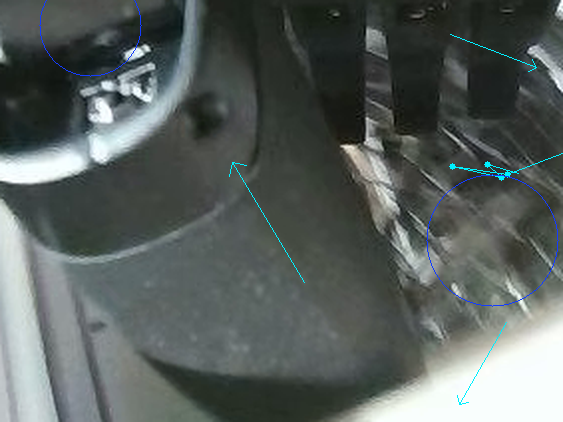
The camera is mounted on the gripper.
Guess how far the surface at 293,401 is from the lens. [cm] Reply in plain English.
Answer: I'd say 8.0 centimeters.
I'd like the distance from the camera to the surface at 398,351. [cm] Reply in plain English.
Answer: Close to 8.5 centimeters.
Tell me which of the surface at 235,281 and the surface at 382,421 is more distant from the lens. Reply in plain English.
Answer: I think the surface at 382,421.
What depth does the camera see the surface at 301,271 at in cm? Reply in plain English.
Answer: Roughly 6.9 centimeters.
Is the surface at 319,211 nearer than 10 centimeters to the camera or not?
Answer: Yes
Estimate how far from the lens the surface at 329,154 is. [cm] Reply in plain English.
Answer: That's 7.2 centimeters.
